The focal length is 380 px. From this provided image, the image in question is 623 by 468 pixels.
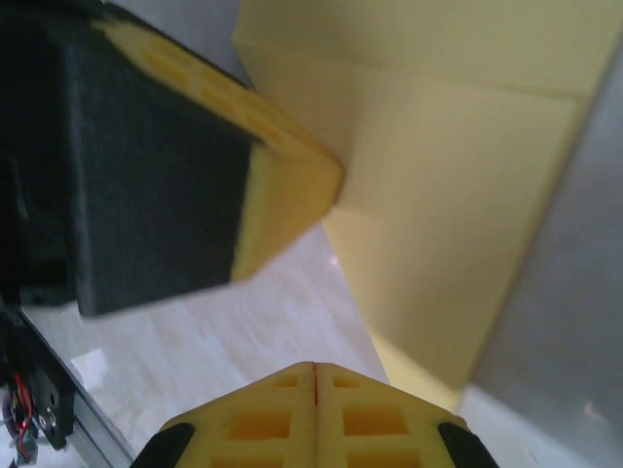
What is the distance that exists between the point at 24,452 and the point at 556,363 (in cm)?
39.1

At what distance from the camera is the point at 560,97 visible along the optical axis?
0.077 meters

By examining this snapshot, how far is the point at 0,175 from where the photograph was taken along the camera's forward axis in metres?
0.071

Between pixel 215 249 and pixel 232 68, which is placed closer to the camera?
pixel 215 249

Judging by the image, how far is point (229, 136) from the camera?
71 mm

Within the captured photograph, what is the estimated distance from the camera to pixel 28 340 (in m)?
0.293

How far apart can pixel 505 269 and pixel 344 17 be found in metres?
0.076

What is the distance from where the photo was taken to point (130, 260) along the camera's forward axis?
0.079 metres

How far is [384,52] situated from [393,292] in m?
0.063

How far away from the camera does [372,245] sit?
0.355 ft

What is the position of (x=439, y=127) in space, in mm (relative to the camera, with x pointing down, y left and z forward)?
(-27, -31, 91)

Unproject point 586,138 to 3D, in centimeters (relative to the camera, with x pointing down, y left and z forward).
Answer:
(-2.0, -5.5, 7.5)

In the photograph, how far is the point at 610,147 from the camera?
7.3cm

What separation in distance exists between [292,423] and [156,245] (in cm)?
4.4

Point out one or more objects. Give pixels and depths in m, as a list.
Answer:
- paper [448,195]: 0.093 m

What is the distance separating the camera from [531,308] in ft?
0.286

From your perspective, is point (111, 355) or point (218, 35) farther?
point (111, 355)

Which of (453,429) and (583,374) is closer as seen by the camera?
(453,429)
